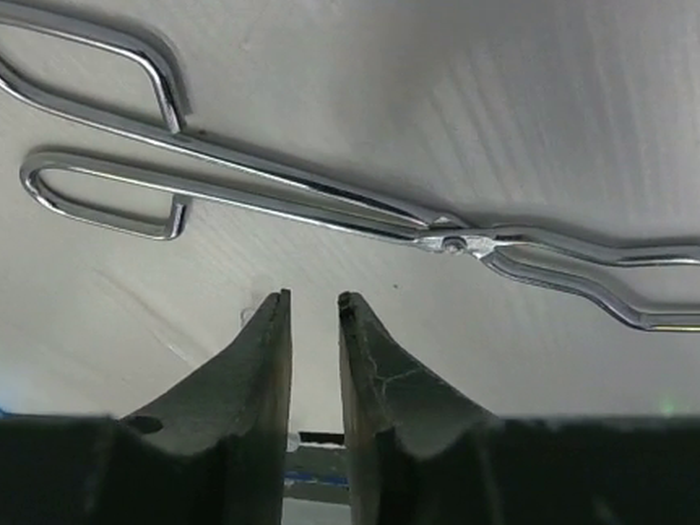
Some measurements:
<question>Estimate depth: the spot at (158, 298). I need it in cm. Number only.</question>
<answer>22.6</answer>
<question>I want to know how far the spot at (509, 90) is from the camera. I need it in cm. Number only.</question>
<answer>11.6</answer>
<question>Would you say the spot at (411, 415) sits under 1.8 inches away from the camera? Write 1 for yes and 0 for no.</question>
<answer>0</answer>
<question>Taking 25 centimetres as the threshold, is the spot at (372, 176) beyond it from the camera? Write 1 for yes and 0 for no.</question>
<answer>0</answer>
